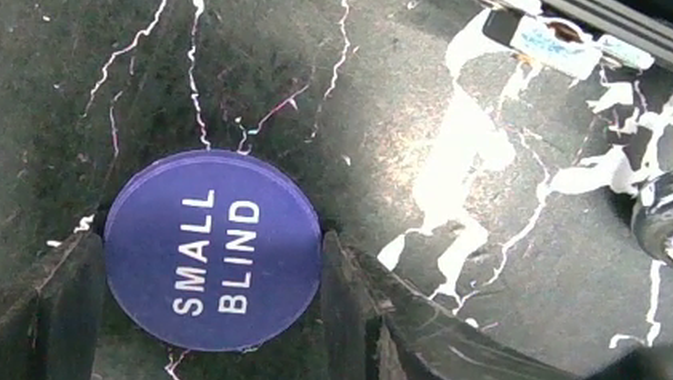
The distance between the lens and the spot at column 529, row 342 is 17 centimetres.
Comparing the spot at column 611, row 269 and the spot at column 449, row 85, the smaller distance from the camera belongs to the spot at column 449, row 85.
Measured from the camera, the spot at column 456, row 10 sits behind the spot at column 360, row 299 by 3 centimetres.
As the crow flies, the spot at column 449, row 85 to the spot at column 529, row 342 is 7 centimetres.
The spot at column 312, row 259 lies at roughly 14 centimetres from the camera.
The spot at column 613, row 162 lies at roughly 15 centimetres from the camera.
